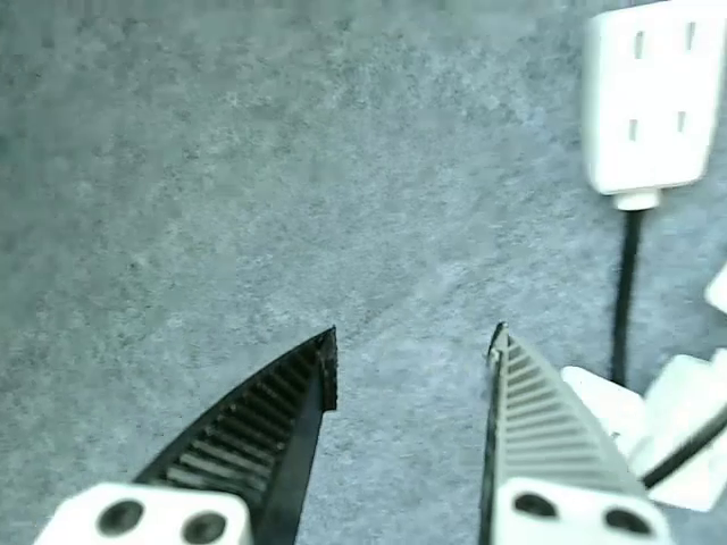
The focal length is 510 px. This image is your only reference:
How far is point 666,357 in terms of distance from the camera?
0.589 ft

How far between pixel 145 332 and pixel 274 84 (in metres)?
0.11

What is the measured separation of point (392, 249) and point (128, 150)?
0.10 metres

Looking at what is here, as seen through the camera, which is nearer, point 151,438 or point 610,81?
point 610,81

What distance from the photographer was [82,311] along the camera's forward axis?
0.21 meters

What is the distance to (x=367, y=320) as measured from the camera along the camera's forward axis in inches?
7.65

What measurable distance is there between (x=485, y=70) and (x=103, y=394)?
0.20 metres

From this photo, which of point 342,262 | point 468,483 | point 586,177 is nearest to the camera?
point 586,177

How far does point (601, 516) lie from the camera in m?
0.07

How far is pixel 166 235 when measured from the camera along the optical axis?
0.20 metres

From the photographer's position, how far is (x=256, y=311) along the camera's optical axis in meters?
0.20

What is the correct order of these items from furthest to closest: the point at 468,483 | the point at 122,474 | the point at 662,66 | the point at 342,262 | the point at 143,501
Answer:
the point at 122,474, the point at 468,483, the point at 342,262, the point at 662,66, the point at 143,501

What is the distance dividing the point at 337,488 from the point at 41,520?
161mm

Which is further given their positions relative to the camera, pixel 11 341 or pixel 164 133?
pixel 11 341

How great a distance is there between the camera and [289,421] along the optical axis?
0.10 m

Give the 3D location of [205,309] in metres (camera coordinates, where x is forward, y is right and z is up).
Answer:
(0.204, -0.063, -0.014)

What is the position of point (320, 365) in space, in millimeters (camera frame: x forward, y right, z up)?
(120, -10, -21)

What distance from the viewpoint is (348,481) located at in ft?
0.73

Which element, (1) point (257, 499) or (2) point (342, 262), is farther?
(2) point (342, 262)

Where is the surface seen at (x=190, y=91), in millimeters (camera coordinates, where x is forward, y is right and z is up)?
(176, -59, 62)

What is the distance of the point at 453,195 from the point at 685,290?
0.270 feet

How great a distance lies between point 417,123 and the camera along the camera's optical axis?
167 mm

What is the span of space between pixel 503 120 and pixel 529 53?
2.0 cm
